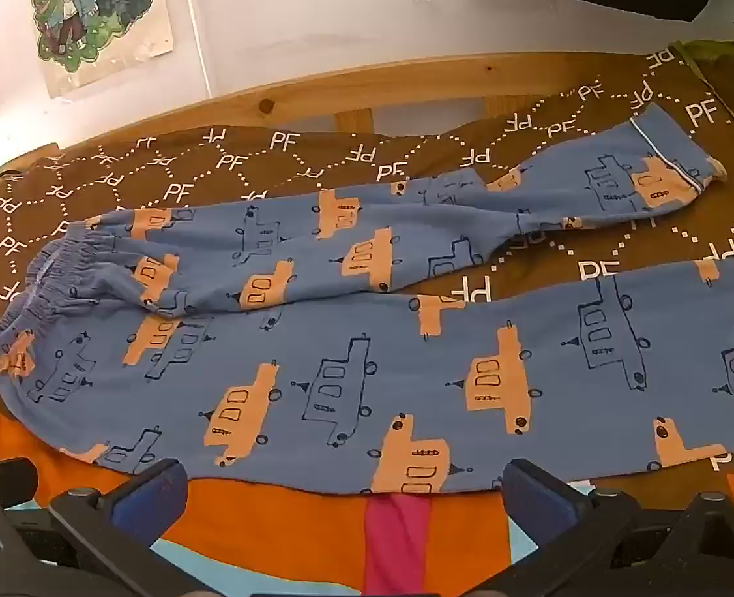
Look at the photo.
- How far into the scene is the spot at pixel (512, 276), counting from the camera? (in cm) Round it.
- 36cm
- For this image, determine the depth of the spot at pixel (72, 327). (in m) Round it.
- 0.39m
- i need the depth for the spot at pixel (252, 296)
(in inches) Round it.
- 16in
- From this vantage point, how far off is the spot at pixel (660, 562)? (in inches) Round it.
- 2in
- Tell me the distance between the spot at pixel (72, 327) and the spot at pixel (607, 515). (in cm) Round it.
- 45cm
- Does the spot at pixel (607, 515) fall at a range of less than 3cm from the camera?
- nope
